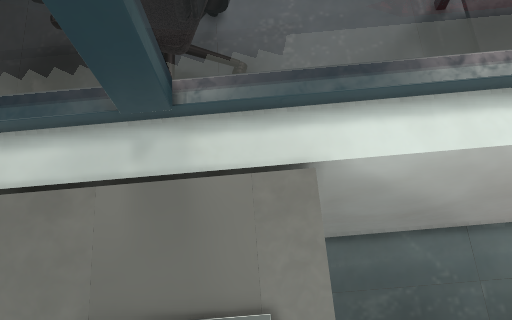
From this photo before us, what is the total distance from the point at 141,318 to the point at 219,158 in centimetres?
31.9

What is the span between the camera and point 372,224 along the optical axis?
1.416 meters

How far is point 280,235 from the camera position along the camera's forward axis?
77.9 centimetres

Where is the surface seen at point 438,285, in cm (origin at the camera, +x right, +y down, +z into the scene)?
(58.3, 40.1, 147.3)

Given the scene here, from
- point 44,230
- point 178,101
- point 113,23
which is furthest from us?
point 178,101

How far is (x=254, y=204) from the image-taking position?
0.801 m

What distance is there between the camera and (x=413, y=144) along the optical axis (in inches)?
34.73

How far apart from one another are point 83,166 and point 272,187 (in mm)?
377

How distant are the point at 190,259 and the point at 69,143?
360 millimetres

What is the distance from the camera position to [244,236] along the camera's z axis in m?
0.781

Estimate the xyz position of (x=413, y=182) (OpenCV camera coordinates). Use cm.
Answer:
(35.8, 5.1, 104.7)

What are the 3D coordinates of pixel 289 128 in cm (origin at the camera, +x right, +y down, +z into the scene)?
(6.6, -6.2, 90.7)

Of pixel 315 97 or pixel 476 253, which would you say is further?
pixel 476 253

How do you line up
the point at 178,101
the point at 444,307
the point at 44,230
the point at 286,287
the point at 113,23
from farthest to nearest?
1. the point at 444,307
2. the point at 178,101
3. the point at 44,230
4. the point at 286,287
5. the point at 113,23

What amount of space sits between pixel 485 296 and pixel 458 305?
0.092m

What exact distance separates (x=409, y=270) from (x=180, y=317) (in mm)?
982

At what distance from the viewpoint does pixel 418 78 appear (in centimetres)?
87.8

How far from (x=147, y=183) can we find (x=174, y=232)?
10.5 cm

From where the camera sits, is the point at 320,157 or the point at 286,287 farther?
the point at 320,157

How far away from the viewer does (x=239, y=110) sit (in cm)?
91.8

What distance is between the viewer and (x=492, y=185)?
111.8 centimetres

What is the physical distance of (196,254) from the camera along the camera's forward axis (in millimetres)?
774
